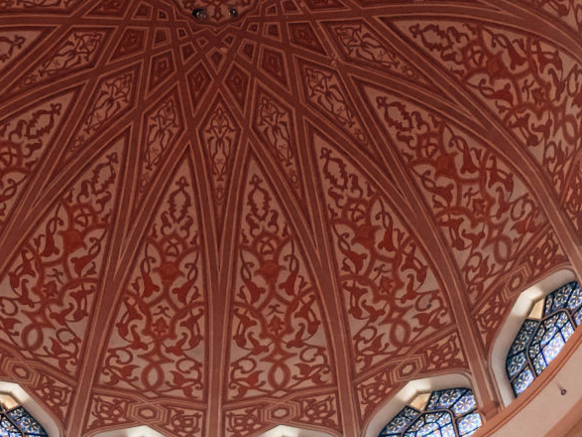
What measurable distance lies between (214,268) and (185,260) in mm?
356

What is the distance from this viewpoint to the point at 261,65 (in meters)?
14.0

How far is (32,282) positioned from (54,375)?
1131 millimetres

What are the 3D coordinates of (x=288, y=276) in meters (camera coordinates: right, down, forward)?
(-0.04, 0.67, 13.43)

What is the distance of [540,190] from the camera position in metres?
12.2

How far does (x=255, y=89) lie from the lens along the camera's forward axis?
1402 cm

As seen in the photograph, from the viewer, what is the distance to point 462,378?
12078 mm

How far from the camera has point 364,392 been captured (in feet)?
40.9

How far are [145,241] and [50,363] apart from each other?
1860 mm

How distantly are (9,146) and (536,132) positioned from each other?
5801mm

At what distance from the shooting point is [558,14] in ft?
38.8

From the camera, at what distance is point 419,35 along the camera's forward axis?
13425 mm

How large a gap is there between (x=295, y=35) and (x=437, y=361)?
426cm

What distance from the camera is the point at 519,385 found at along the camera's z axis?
1152cm

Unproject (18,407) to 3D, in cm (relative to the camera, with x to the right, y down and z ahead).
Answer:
(-285, 198, 1198)

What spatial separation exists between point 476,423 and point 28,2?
22.2 feet

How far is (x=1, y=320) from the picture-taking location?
12419 mm

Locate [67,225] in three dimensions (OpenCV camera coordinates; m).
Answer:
(-2.56, 0.08, 13.25)
